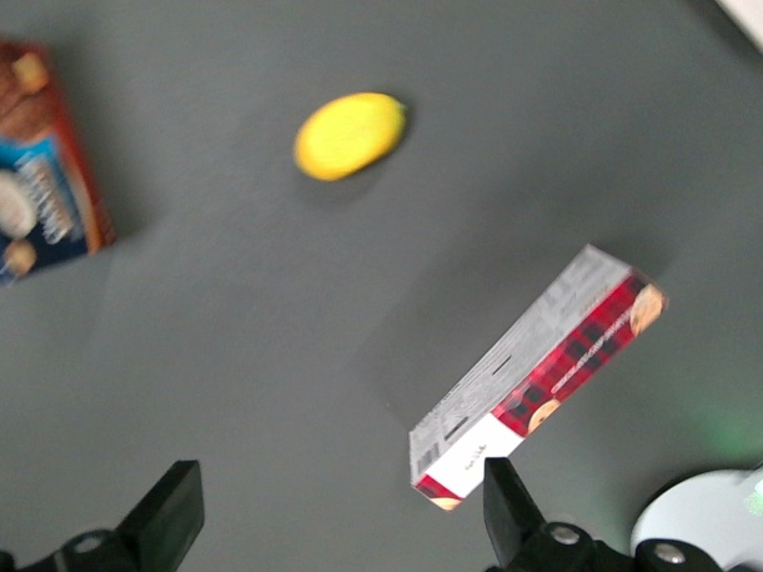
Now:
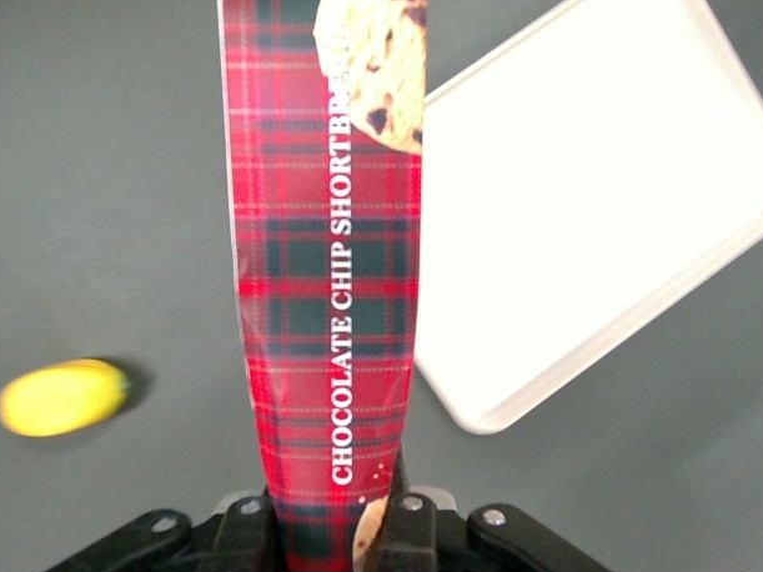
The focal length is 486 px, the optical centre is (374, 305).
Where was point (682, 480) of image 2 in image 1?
out of view
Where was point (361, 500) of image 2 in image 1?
moved
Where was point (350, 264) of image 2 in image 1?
out of view
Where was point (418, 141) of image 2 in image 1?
moved
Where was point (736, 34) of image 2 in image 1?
out of view
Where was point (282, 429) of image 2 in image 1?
moved
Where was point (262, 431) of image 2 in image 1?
moved
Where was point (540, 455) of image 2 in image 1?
out of view
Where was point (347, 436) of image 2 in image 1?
out of view
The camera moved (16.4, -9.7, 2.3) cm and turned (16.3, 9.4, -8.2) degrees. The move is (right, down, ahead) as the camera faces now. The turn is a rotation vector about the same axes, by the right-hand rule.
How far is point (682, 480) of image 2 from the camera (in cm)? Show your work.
In image 1: out of view, so can't triangulate
Depth by eye: about 43.8 cm
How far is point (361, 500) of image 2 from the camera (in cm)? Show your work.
In image 1: it moved, so can't triangulate
Depth by eye: about 9.5 cm
